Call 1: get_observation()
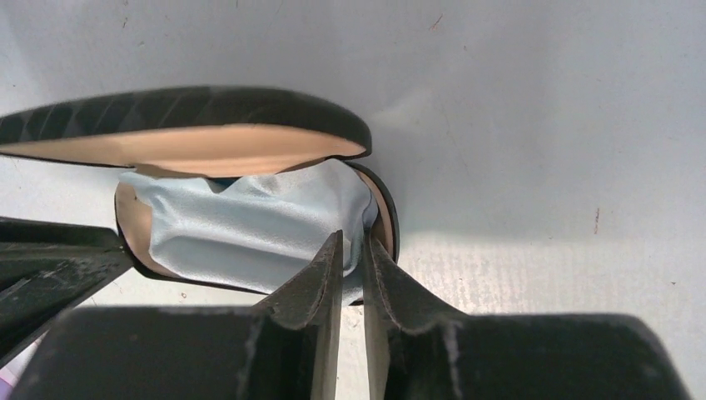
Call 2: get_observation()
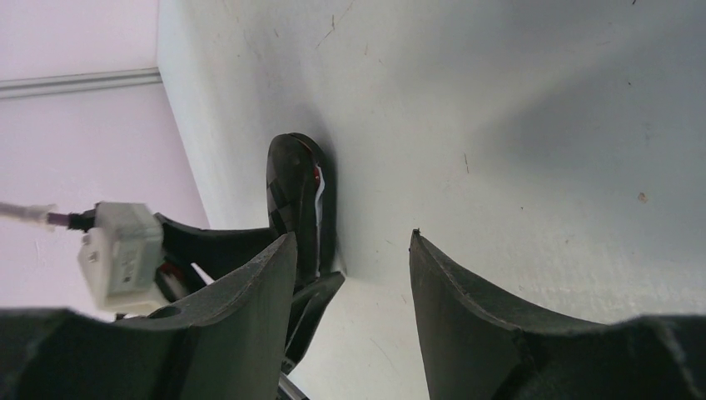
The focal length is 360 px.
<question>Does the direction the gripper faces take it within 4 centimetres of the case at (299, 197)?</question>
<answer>no</answer>
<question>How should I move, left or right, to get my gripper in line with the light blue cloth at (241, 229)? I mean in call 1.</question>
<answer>left</answer>
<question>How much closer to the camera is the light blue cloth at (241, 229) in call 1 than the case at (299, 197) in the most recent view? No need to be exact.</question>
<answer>9 centimetres</answer>
